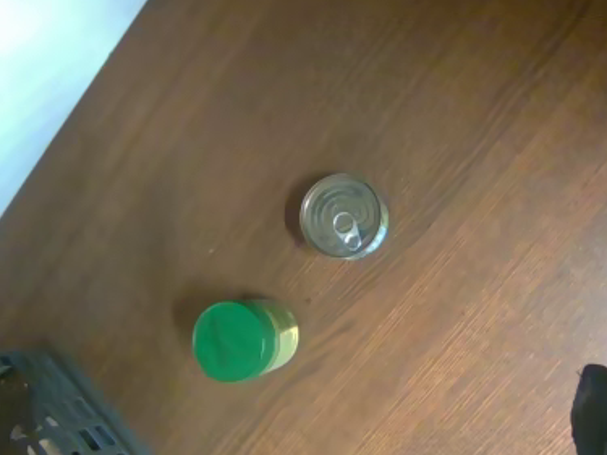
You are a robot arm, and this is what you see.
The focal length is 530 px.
Width of the green-lidded jar at [248, 332] greater than 4.5 inches? Write 1 for yes and 0 for no.
Answer:
0
What is the length of the green-lidded jar at [248, 332] at its widest or tallest, whichever is longer? Reply in plain English.
Answer:
I make the green-lidded jar at [248, 332] about 3.7 inches.
